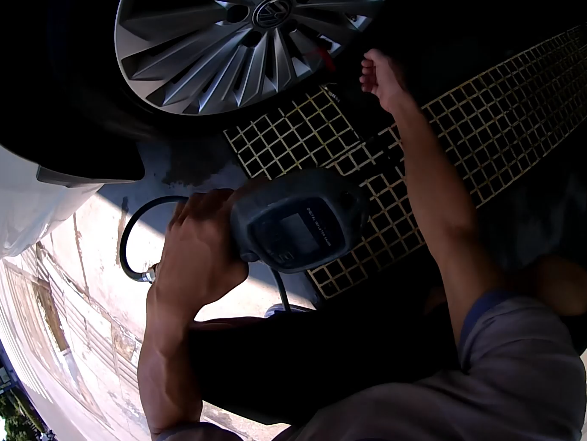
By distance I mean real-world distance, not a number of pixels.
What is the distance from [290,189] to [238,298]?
0.574 m

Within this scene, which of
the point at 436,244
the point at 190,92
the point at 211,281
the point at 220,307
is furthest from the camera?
the point at 220,307

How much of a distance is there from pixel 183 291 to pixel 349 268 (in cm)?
45.1

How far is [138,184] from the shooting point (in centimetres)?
75.0

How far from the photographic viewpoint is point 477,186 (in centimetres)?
50.3

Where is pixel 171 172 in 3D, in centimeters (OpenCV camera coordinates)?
(-35.6, -14.2, 69.8)

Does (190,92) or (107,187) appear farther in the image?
(107,187)

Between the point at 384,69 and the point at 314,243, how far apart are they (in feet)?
1.092

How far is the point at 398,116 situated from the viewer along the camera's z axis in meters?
0.385

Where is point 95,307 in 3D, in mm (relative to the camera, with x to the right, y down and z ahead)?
(-1066, 456, 1047)

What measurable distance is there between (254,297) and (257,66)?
0.564 metres

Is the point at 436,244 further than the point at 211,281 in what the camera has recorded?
Yes

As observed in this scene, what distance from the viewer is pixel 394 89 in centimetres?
38.0

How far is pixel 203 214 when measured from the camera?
0.799ft

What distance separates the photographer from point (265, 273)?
2.210 feet

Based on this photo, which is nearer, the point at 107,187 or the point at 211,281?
the point at 211,281

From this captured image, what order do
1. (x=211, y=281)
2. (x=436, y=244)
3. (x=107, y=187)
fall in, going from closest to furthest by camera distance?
(x=211, y=281)
(x=436, y=244)
(x=107, y=187)

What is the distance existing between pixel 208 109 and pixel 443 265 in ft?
1.443

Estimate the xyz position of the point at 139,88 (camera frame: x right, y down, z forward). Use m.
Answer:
(-0.201, -0.172, 0.268)

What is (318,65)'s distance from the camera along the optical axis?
457mm

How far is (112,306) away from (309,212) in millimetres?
1244

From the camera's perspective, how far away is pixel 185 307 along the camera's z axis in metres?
0.225

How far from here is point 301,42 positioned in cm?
38.2
